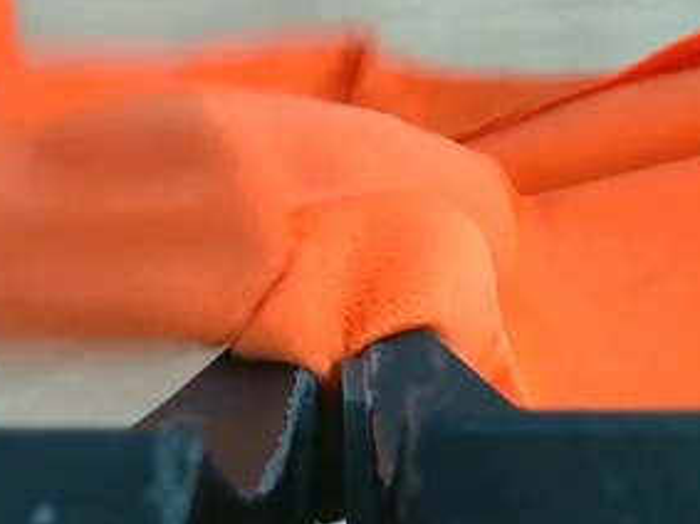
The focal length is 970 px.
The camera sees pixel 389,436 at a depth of 76 millimetres.
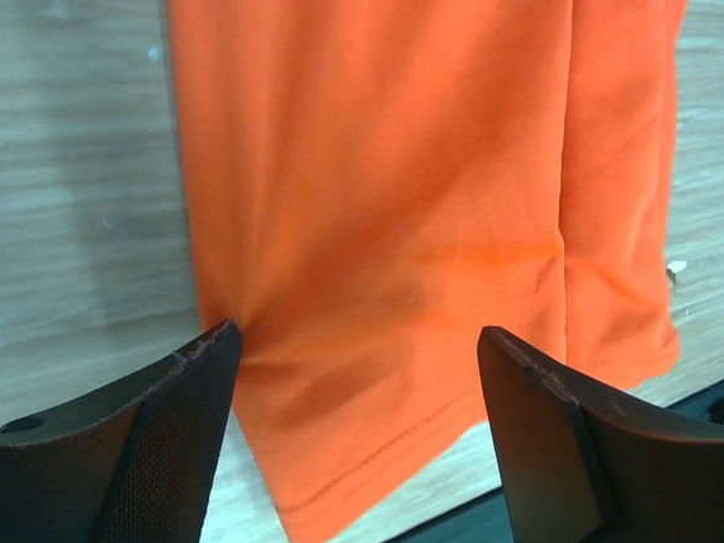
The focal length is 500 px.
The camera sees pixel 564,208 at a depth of 191 millimetres.
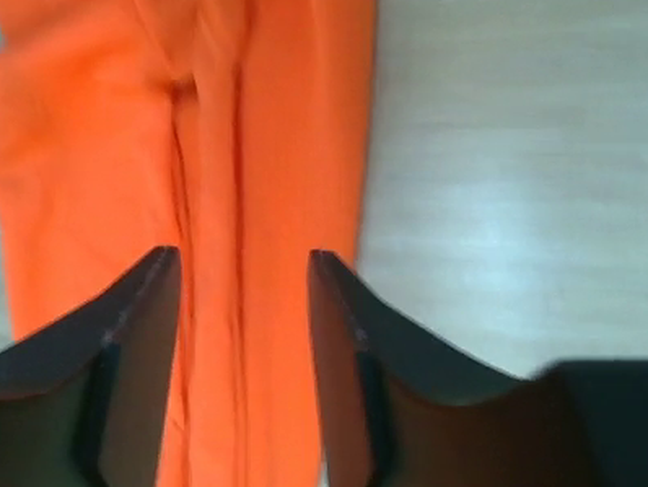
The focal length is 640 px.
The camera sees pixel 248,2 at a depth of 254 millimetres.
